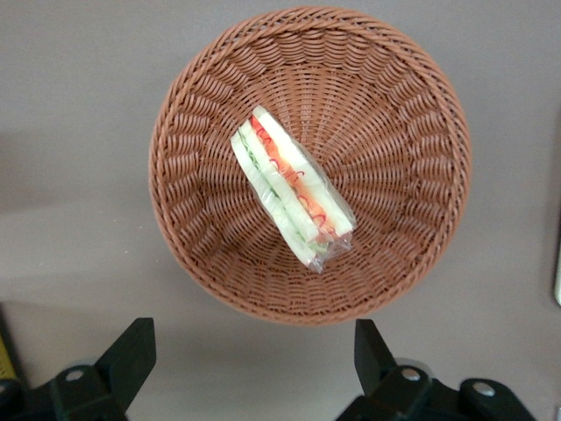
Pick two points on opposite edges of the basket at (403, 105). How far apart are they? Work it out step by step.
Actual span ≈ 28.6 cm
Edge pixels: (149, 166), (470, 166)
Apparent span = 470 - 149 = 321 px
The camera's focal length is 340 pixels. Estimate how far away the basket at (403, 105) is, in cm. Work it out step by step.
Distance from the camera = focal length × actual span / apparent span = 340 × 28.6 / 321 = 30.3 cm
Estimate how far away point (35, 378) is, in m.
0.442
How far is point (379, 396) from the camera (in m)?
0.092
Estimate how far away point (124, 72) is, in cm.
33.4
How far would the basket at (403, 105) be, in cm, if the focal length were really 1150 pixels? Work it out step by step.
Distance from the camera = focal length × actual span / apparent span = 1150 × 28.6 / 321 = 102.5 cm
